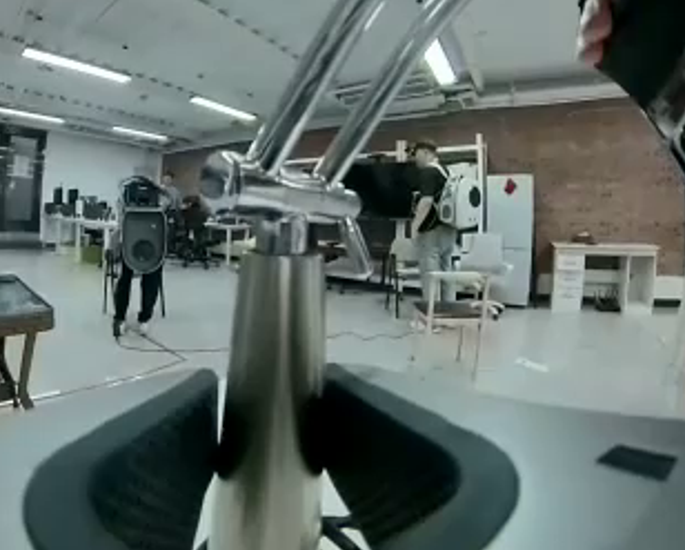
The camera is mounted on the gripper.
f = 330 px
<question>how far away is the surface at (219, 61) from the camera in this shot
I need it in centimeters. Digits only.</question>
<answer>321.2</answer>
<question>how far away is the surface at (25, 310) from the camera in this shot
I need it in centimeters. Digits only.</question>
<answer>76.5</answer>
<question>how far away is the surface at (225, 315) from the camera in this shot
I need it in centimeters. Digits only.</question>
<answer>293.7</answer>
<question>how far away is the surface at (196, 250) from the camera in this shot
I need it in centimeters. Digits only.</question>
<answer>493.4</answer>
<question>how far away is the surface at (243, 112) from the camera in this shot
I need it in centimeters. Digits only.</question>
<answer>419.0</answer>
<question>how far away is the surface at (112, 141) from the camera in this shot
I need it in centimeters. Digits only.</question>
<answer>403.5</answer>
